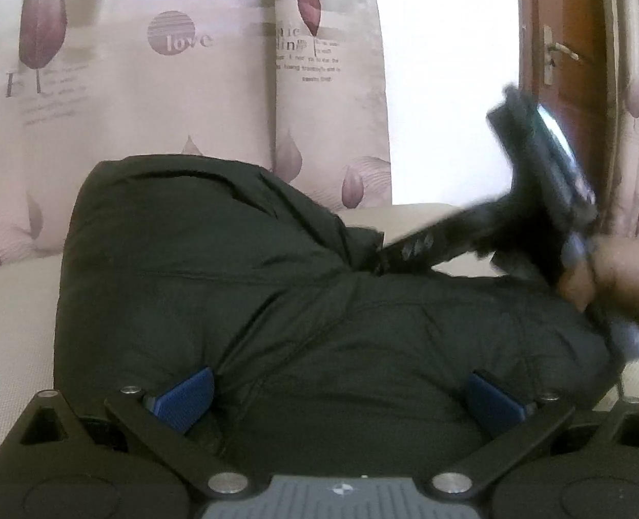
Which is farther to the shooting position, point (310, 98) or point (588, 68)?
point (588, 68)

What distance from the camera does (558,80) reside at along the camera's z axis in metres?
0.842

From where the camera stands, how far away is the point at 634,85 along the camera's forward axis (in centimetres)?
82.6

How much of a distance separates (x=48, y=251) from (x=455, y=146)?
0.834 m

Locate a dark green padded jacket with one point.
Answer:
(254,298)

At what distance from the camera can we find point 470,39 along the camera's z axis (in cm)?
71.7

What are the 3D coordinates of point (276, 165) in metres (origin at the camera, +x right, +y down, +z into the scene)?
(-0.073, -0.157, 0.623)

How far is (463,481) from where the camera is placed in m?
0.057

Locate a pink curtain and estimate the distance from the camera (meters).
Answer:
[151,92], 0.504 meters

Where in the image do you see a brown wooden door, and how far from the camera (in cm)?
(566, 42), 81.1 cm

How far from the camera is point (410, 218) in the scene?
68.1 centimetres

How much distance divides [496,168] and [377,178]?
371 mm

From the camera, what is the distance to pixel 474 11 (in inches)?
27.39

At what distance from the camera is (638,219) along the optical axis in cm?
102.7

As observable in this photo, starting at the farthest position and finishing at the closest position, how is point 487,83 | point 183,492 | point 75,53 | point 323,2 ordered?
1. point 487,83
2. point 323,2
3. point 75,53
4. point 183,492

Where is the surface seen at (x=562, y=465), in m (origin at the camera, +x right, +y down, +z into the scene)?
(0.047, 0.040, 0.055)

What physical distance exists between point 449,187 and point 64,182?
77.0cm

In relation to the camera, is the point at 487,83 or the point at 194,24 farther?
the point at 487,83

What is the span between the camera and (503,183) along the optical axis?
0.903 metres
